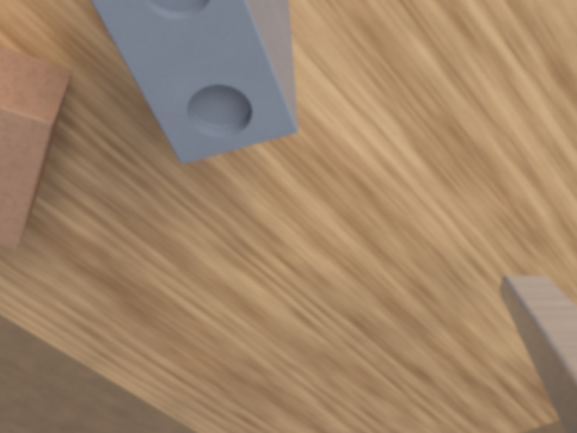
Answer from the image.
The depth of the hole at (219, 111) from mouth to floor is 0.2in.
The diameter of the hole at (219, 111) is 0.7in.
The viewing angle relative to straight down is 45°.
